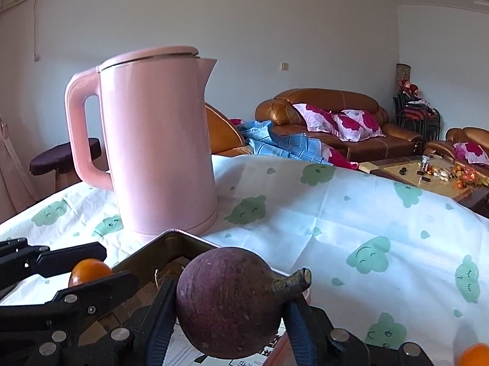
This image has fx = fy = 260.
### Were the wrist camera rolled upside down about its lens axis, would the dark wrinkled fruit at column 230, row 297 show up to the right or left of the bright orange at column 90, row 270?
left

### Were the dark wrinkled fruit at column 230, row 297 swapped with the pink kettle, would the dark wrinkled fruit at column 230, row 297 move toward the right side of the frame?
no

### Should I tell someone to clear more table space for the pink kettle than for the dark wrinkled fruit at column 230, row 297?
yes

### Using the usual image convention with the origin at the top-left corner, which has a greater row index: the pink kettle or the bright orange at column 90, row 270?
the bright orange

